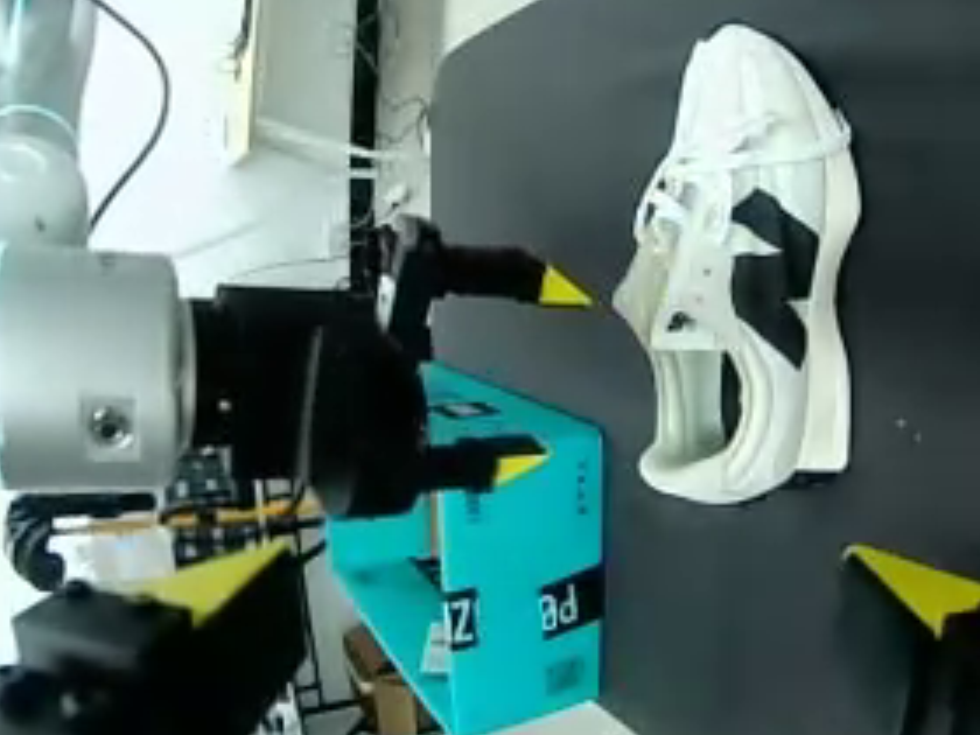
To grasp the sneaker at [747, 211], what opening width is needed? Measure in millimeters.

~120 millimeters

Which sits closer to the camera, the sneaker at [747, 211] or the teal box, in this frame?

The sneaker

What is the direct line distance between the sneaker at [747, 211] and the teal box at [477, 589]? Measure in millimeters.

~380 millimeters

